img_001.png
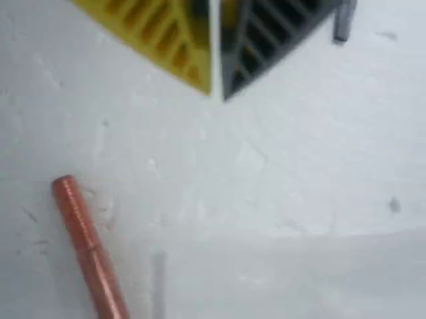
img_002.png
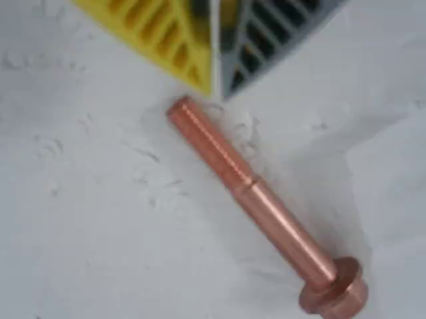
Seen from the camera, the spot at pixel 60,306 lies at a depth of six inches.
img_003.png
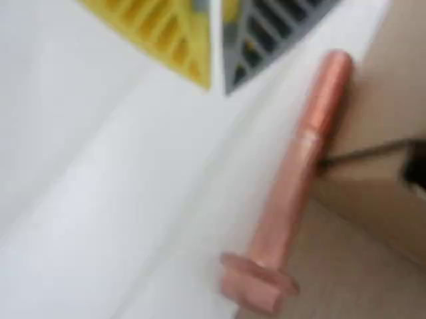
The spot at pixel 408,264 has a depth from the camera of five inches.
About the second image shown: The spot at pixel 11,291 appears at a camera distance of six inches.
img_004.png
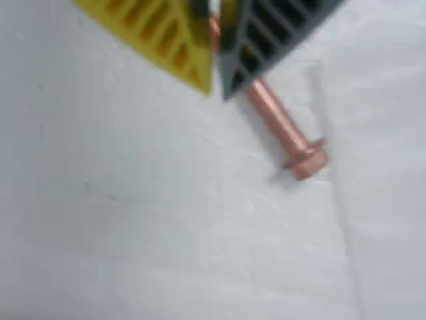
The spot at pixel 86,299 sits nine inches from the camera.
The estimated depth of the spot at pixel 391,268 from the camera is nine inches.
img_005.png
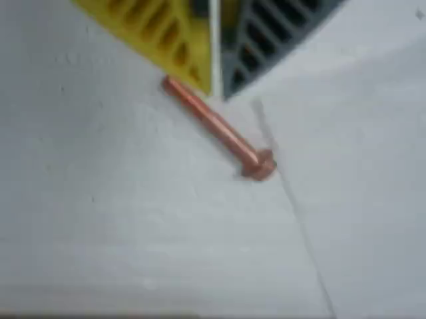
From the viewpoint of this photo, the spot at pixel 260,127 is nine inches away.
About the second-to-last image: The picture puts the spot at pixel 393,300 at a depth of nine inches.
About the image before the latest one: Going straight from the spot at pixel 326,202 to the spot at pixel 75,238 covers eight inches.
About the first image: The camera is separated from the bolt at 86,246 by nine inches.
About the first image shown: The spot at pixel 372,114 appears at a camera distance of nine inches.
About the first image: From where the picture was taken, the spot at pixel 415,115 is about nine inches away.
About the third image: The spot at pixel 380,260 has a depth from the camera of five inches.
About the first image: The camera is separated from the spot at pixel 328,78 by nine inches.
